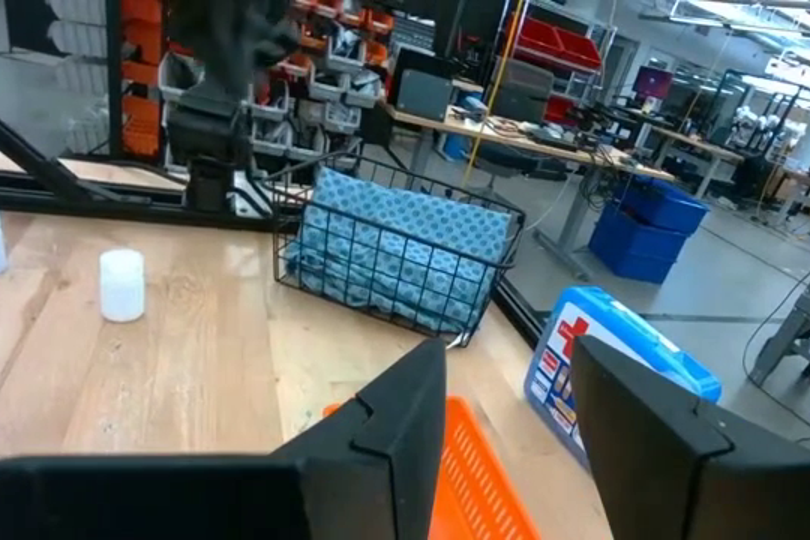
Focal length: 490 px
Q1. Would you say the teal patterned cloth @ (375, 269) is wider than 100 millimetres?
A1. Yes

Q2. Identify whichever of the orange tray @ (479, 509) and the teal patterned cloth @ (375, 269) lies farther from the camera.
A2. The teal patterned cloth

